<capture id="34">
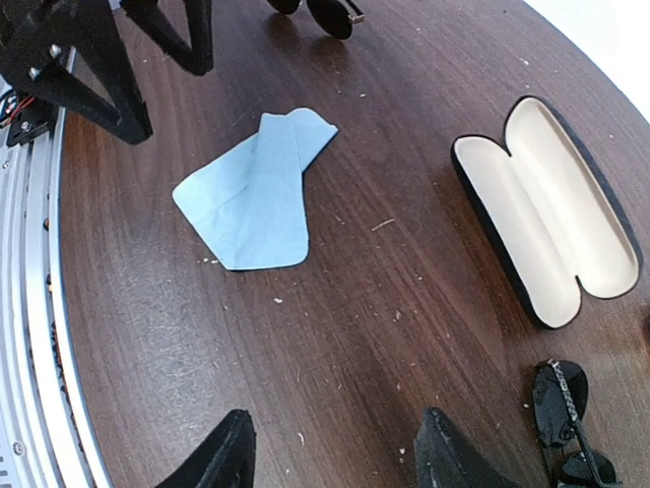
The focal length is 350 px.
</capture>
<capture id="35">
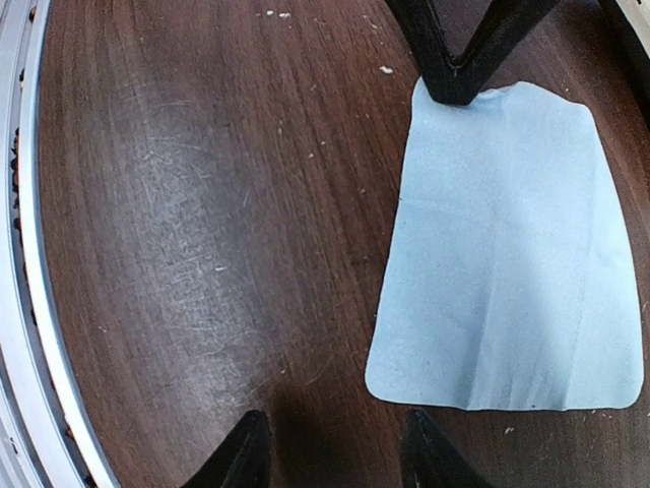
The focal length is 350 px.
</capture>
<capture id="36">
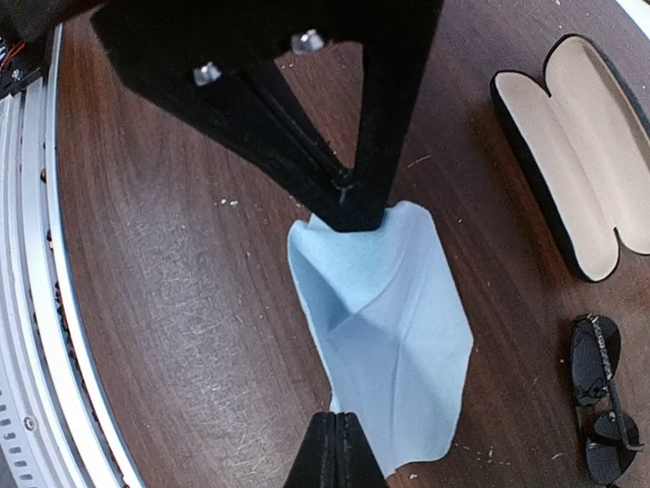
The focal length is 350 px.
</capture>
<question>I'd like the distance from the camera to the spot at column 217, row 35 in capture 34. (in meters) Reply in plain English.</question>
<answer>It's roughly 0.331m from the lens.</answer>
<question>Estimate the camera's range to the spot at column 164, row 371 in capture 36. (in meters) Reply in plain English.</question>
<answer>It's about 0.174m away.</answer>
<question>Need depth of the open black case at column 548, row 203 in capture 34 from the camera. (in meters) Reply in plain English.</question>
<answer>I'd say 0.229m.</answer>
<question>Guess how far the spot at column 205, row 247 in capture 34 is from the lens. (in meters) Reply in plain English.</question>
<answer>Looks like 0.226m.</answer>
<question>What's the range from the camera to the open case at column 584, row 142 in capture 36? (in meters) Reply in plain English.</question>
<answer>It's about 0.197m away.</answer>
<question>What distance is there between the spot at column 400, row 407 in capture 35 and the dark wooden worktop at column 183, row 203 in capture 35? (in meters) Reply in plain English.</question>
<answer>Looks like 0.103m.</answer>
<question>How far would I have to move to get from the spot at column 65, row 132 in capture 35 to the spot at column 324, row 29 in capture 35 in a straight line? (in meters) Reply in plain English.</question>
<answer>Around 0.120m, point to point.</answer>
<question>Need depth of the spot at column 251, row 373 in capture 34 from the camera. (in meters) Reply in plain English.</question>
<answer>Estimated at 0.194m.</answer>
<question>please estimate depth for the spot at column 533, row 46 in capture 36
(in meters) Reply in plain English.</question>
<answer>Approximately 0.246m.</answer>
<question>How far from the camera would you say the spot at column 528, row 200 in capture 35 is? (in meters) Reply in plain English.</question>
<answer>Maybe 0.120m.</answer>
